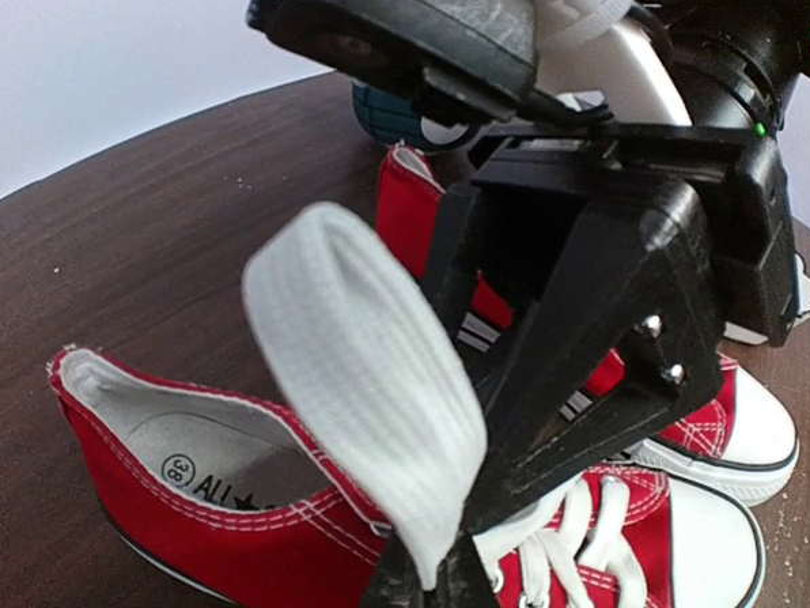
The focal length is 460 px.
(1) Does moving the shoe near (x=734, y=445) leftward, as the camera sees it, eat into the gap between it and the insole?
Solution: Yes
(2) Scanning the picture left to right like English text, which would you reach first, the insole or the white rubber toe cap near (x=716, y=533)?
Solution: The insole
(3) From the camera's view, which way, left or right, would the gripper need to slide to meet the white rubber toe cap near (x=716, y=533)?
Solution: Right
